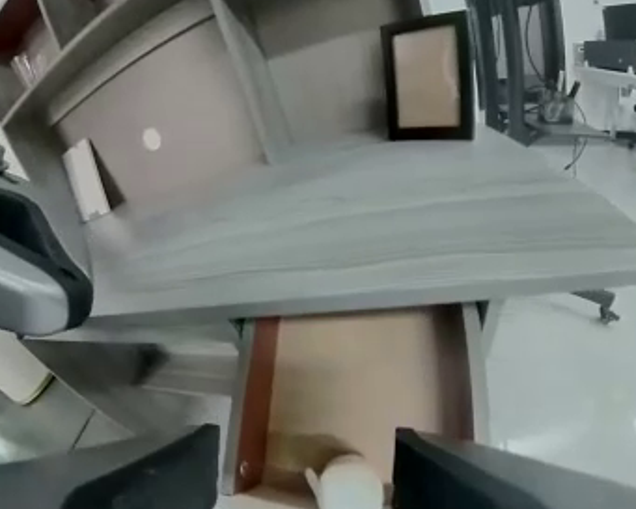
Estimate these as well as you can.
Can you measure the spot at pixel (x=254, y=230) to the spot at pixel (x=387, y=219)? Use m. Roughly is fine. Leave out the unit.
0.11
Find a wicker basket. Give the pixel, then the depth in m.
No wicker basket in this image.
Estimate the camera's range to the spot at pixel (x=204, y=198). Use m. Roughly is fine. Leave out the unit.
0.39
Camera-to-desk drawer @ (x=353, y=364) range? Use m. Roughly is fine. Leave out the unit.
0.25
